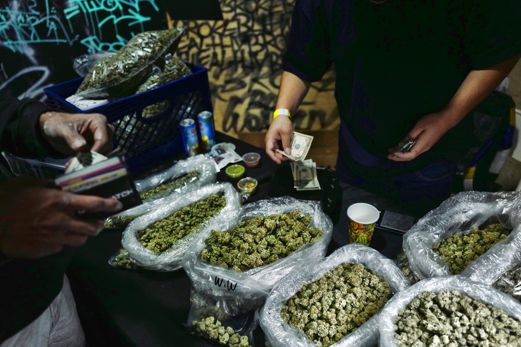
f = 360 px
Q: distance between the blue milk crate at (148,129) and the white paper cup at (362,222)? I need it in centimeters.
Straight-line distance, the blue milk crate at (148,129) to the white paper cup at (362,222): 65.7 cm.
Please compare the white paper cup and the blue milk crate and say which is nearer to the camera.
Of the white paper cup and the blue milk crate, the one in front from the camera's view is the white paper cup.
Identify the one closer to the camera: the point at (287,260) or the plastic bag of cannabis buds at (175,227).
Of the plastic bag of cannabis buds at (175,227) and the point at (287,260), the one nearer the lens is the point at (287,260).
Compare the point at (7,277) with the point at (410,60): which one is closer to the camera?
Between the point at (7,277) and the point at (410,60), the one closer to the camera is the point at (7,277).
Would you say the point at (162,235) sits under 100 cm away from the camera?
Yes
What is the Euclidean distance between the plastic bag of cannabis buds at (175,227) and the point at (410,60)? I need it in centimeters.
The straight-line distance between the plastic bag of cannabis buds at (175,227) and the point at (410,60) is 66.7 cm.
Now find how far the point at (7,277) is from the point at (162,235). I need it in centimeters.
The straight-line distance between the point at (162,235) and the point at (7,277) is 32.9 cm.
